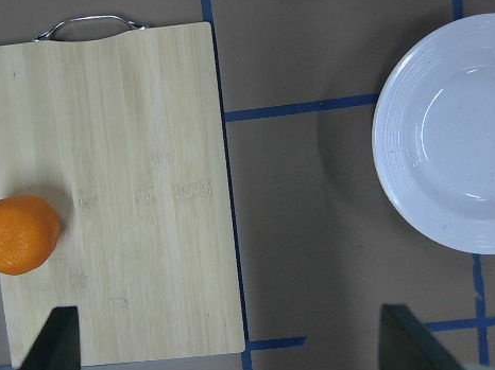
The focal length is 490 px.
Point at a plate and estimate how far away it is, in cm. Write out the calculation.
Location: (449, 110)
Endpoints: (448, 24), (448, 246)
Size in the image = 246 - 24 = 222 px
Physical size ~ 20.7 cm
Depth = focal length * physical size / size in the image = 490 * 20.7 / 222 = 45.7 cm
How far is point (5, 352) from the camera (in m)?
0.53
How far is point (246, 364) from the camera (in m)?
0.51
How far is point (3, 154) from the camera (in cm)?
50.4
